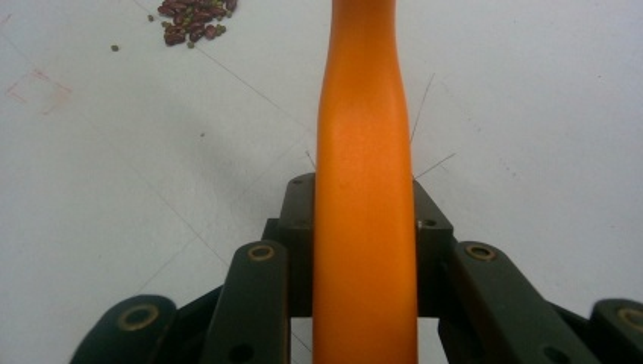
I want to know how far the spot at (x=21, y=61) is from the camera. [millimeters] ~246 millimeters
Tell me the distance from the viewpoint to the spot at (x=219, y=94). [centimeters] ~22.6 centimeters
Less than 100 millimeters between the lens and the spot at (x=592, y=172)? no
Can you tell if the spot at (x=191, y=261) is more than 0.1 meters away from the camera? yes
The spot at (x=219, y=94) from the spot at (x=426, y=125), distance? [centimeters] ~14.0 centimeters
